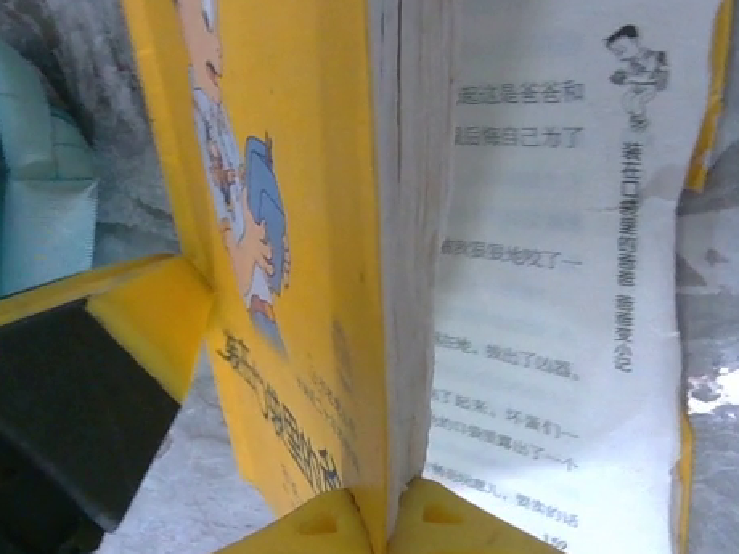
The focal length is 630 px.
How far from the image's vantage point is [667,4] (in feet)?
0.337

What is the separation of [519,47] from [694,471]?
95 mm

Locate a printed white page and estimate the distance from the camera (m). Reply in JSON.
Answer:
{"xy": [577, 222], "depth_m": 0.126}

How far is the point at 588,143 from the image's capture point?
0.118m

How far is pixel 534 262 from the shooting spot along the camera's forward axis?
13.4cm

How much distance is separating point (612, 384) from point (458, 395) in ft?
0.133

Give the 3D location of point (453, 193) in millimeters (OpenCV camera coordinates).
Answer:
(19, -18, 139)

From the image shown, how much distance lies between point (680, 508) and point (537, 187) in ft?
0.255

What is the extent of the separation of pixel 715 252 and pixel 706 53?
0.115ft

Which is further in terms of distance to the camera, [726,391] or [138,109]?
[138,109]

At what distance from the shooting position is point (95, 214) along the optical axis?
0.218 metres

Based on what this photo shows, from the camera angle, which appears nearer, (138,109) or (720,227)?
(720,227)

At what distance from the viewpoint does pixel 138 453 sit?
0.134m

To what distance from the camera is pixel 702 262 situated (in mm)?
115

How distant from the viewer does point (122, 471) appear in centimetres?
13.0

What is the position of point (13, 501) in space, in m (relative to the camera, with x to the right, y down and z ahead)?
(-0.070, 0.044, 0.121)

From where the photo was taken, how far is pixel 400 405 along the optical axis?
3.17 inches

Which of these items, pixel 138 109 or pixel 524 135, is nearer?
pixel 524 135
